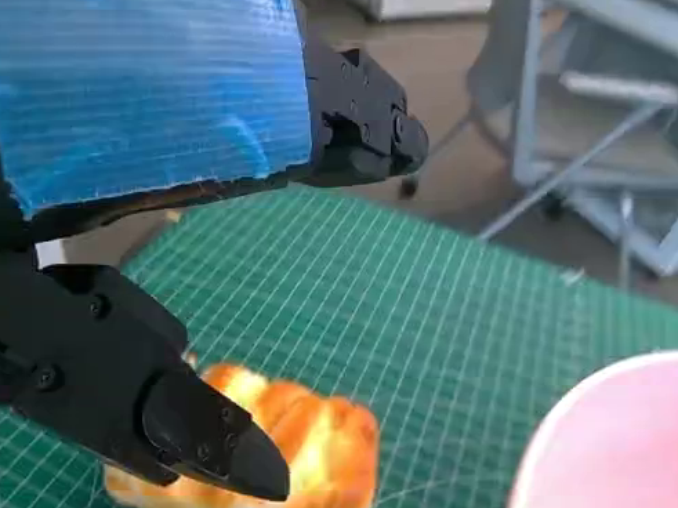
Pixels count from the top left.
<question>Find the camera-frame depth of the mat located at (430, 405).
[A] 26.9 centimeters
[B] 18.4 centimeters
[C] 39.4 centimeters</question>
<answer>[A]</answer>
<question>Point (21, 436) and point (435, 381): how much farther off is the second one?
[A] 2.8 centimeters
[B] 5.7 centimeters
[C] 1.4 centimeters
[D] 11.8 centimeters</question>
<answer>[B]</answer>
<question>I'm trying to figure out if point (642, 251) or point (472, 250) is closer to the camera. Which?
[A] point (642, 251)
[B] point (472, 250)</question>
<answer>[B]</answer>
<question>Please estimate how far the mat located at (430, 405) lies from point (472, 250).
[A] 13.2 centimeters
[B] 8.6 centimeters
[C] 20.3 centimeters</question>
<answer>[A]</answer>
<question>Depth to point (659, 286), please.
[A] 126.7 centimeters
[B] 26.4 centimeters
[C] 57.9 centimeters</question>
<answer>[A]</answer>
